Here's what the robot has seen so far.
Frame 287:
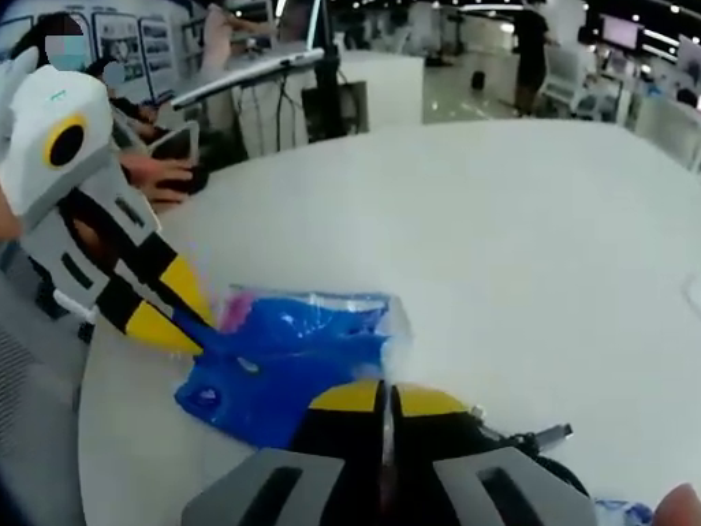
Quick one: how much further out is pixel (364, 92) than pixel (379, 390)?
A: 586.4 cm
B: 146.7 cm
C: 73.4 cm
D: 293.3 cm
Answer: B: 146.7 cm
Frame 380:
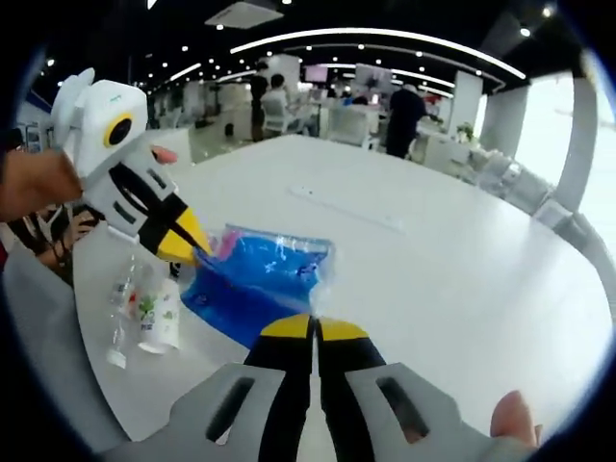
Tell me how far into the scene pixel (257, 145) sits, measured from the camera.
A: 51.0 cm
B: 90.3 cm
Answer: B: 90.3 cm
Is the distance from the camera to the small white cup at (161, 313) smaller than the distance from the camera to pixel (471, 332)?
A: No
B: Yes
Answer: B: Yes
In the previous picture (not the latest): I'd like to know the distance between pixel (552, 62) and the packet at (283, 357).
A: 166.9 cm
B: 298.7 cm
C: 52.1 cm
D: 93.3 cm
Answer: B: 298.7 cm
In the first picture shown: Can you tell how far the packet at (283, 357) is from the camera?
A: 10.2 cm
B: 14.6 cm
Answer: B: 14.6 cm
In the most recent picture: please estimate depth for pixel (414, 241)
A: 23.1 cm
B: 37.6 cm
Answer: B: 37.6 cm
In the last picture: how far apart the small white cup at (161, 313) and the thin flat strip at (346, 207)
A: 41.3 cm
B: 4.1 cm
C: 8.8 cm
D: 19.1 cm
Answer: A: 41.3 cm
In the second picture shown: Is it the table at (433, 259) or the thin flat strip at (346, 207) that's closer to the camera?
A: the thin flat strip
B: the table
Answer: B: the table
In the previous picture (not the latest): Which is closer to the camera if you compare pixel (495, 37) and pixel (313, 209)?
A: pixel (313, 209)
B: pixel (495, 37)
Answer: A: pixel (313, 209)
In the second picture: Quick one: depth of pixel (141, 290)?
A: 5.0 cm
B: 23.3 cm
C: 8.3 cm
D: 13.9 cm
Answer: B: 23.3 cm
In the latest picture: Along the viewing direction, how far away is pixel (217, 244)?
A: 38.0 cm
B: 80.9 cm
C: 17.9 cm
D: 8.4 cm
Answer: C: 17.9 cm
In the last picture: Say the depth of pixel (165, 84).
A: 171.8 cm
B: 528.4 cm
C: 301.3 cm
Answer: C: 301.3 cm
